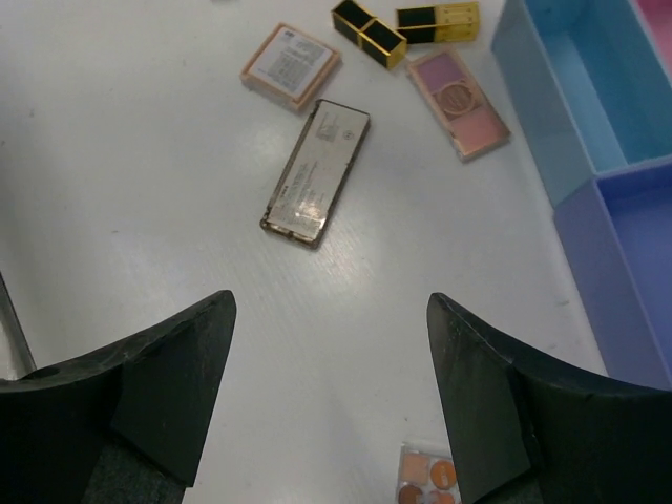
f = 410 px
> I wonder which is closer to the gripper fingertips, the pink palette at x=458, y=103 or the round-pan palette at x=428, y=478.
closer: the round-pan palette
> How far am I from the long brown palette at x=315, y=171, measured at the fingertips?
Approximately 0.221 m.
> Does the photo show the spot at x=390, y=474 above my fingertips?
No.
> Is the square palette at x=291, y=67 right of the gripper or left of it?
Left, as far as I can tell.
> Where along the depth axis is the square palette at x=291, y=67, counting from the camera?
Maybe 0.379 m.
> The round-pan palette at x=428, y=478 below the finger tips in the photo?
Yes.
